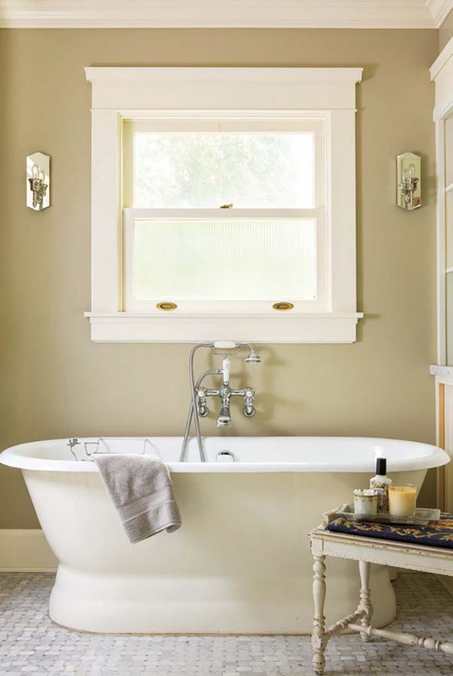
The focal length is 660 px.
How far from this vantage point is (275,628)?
7.91 ft

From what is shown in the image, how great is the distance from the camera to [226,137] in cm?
321

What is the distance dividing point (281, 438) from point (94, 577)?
3.26 ft

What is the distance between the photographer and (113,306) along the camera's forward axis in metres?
3.08

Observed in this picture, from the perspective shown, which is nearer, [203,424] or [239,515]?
[239,515]

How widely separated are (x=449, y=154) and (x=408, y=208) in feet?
0.98

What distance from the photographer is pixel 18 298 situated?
10.3 feet

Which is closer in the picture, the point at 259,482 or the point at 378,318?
the point at 259,482

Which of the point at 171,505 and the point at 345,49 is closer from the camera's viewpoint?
the point at 171,505

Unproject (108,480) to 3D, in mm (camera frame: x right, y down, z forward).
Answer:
(-398, 481, 2238)

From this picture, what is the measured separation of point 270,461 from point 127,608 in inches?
34.4

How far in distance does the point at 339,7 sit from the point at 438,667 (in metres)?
2.76

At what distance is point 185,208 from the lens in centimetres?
320

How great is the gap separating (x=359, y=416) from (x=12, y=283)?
1750 millimetres

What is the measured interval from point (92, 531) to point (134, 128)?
189 centimetres

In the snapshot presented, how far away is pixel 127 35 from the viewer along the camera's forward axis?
311cm

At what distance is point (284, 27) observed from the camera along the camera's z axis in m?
3.10

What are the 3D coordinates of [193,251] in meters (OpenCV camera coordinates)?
(-0.16, -0.42, 3.19)

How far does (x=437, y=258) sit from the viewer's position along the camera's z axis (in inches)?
122

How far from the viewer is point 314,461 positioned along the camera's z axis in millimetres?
2898

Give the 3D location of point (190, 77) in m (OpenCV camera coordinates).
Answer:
(-0.17, -1.21, 3.08)
